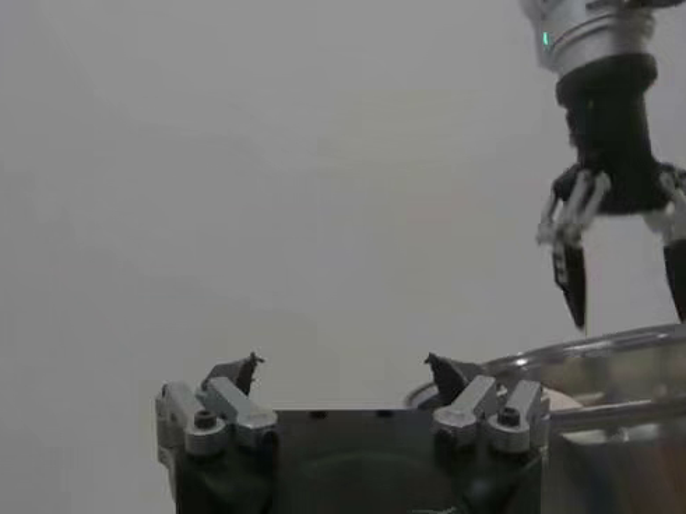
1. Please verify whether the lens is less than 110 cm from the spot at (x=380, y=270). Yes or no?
Yes
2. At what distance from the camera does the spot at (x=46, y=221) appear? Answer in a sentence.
The camera is separated from the spot at (x=46, y=221) by 63.1 cm.
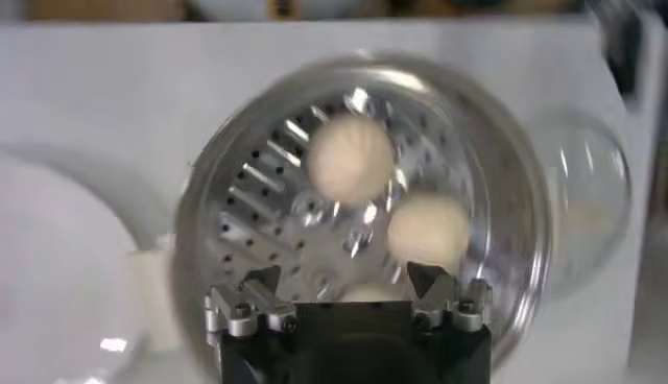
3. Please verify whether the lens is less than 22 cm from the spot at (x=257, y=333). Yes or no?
Yes
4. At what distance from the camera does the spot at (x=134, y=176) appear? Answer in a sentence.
The camera is separated from the spot at (x=134, y=176) by 41.5 cm.
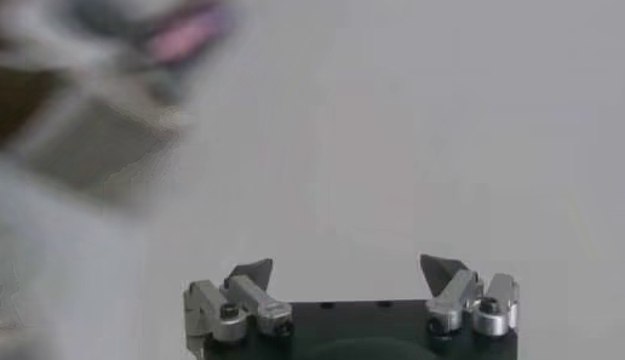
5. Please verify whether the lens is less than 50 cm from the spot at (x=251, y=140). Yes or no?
No
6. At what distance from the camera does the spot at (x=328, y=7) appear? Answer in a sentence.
The camera is separated from the spot at (x=328, y=7) by 71.9 cm.
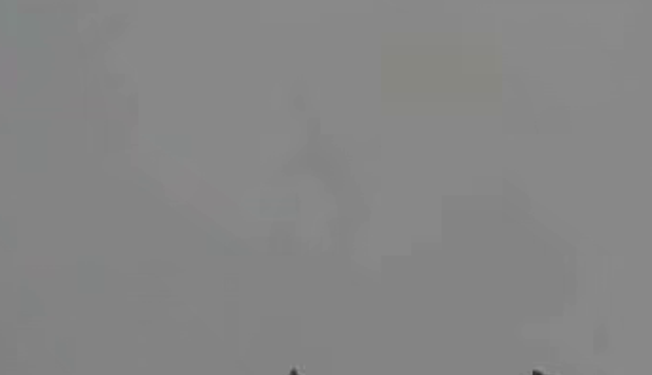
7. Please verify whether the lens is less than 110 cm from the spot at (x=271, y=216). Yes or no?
Yes
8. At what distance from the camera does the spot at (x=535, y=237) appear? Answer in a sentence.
The camera is separated from the spot at (x=535, y=237) by 49.0 cm.
